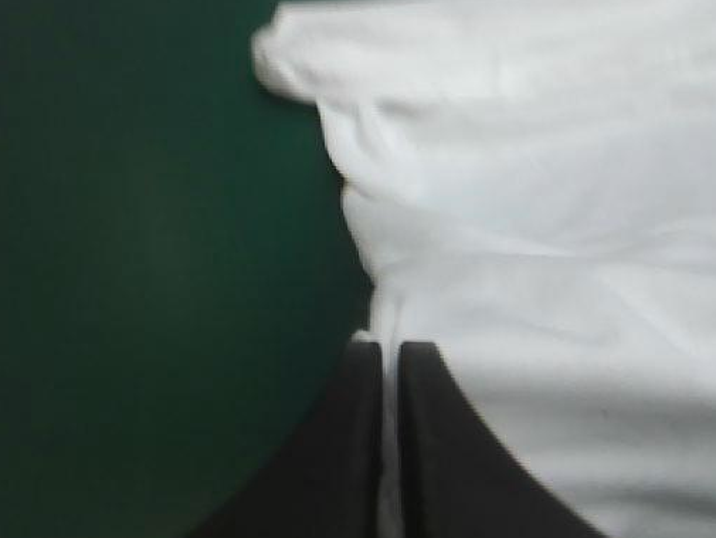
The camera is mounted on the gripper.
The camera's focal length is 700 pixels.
In camera coordinates, the spot at pixel (73,47) has a depth of 54.0 cm.
From the viewpoint of this photo, the spot at pixel (85,60) is 53.2 cm away.
Between the spot at pixel (515,497) and the spot at pixel (387,445), the one more in the foreground is the spot at pixel (515,497).
The spot at pixel (471,452) sits 8.4 cm from the camera.
The direct distance between the spot at pixel (85,60) and the spot at pixel (515,497) works out to 53.9 cm.
The estimated depth of the spot at pixel (526,504) from the camera is 7.4 cm.
Measured point to point, the spot at pixel (387,445) and the spot at pixel (73,47) are 52.0 cm apart.
